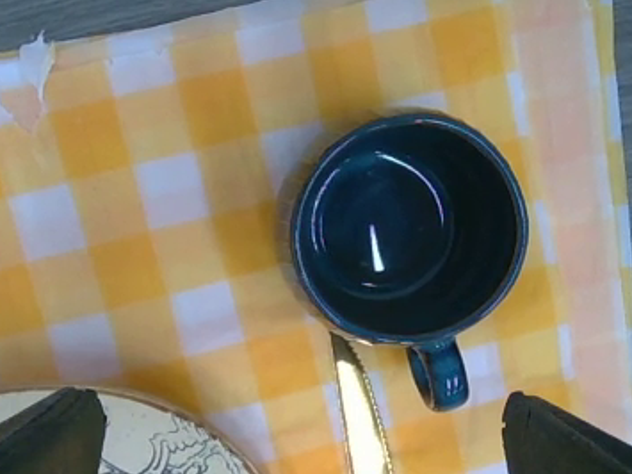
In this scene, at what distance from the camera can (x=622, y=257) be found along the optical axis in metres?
0.293

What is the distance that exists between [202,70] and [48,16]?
0.202 ft

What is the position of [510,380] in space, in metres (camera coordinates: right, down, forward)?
(0.082, 0.060, 0.290)

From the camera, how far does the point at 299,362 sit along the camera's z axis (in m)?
0.284

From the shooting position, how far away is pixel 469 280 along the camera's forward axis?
25.3 centimetres

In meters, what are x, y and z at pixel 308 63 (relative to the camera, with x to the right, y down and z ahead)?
(-0.003, -0.066, 0.279)

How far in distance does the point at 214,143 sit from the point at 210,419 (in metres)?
0.111

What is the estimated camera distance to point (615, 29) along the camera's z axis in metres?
0.294

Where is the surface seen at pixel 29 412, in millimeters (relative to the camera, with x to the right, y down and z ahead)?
(-50, 31, 119)

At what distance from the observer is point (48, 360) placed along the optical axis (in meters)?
0.276

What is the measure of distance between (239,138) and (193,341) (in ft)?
0.271

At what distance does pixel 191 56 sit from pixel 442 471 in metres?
0.197

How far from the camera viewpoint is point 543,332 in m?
0.290

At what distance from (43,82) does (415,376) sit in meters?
0.180

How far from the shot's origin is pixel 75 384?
277mm

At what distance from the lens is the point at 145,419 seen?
264mm

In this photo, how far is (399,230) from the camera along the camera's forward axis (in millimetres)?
284

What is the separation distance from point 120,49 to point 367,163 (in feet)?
0.342
